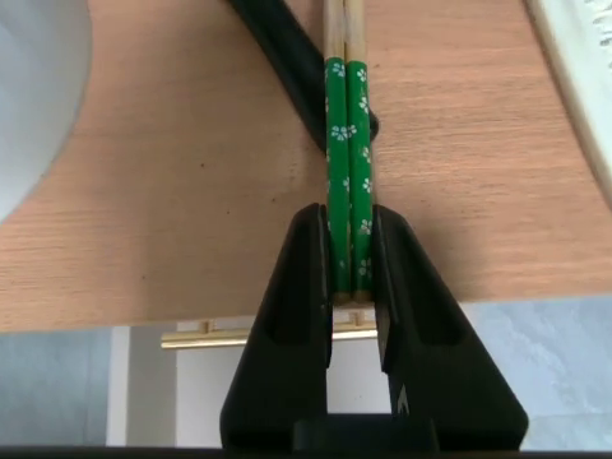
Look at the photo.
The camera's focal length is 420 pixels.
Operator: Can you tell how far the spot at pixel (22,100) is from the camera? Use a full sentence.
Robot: The estimated depth of the spot at pixel (22,100) from the camera is 141mm.
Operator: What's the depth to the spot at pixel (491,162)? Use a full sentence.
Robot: Looking through the camera, the spot at pixel (491,162) is about 171mm away.
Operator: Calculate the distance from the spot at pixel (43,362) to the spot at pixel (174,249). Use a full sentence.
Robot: The spot at pixel (43,362) and the spot at pixel (174,249) are 988mm apart.
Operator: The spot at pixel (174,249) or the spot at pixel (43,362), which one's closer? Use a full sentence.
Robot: Comparing the spot at pixel (43,362) and the spot at pixel (174,249), the smaller distance from the camera belongs to the spot at pixel (174,249).
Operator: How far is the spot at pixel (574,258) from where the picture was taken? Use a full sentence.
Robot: From where the picture was taken, the spot at pixel (574,258) is about 164mm away.
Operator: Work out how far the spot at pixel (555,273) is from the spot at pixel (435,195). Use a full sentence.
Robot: The distance separating the spot at pixel (555,273) and the spot at pixel (435,195) is roughly 56mm.
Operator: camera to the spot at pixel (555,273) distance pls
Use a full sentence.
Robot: Relative to the camera, the spot at pixel (555,273) sits at a depth of 163mm.
